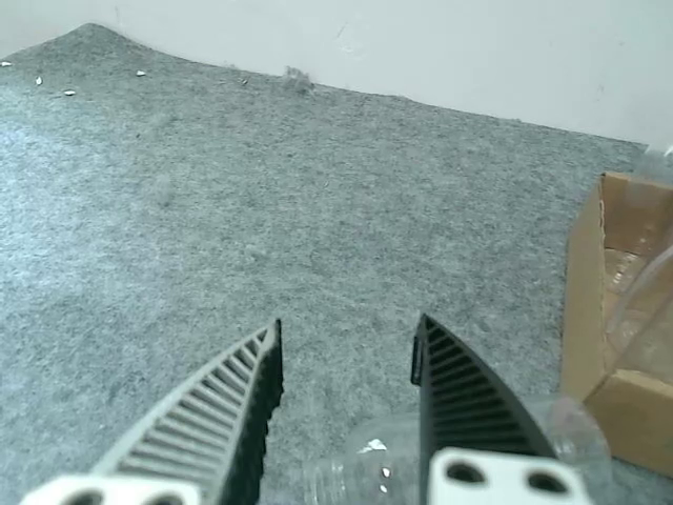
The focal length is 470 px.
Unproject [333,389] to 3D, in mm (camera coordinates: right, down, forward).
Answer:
(-1, 66, 232)

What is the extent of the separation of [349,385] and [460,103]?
31.5 centimetres

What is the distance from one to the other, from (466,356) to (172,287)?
205 millimetres

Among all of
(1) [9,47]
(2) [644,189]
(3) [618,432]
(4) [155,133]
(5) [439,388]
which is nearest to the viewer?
(5) [439,388]

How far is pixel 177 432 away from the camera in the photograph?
85 millimetres

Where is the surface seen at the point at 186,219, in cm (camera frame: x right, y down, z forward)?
(-10.1, -2.4, 32.0)

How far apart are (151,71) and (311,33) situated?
165 millimetres

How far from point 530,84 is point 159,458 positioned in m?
0.434

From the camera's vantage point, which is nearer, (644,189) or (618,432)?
(618,432)

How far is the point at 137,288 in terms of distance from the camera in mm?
274

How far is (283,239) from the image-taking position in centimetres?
30.9

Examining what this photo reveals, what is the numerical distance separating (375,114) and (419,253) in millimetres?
180

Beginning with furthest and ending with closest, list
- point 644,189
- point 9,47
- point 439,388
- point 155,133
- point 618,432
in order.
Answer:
point 9,47, point 155,133, point 644,189, point 618,432, point 439,388

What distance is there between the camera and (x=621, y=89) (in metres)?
0.400

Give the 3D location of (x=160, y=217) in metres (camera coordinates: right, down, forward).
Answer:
(-0.119, -0.025, 0.320)

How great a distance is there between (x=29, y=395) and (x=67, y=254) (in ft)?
0.316

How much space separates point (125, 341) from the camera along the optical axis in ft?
0.815

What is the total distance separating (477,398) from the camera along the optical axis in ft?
0.328

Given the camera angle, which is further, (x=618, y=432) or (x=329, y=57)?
(x=329, y=57)

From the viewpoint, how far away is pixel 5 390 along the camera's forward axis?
0.227 meters

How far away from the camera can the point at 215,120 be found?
1.360 feet

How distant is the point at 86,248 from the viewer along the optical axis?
29.6 centimetres

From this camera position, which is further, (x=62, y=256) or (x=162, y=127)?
(x=162, y=127)
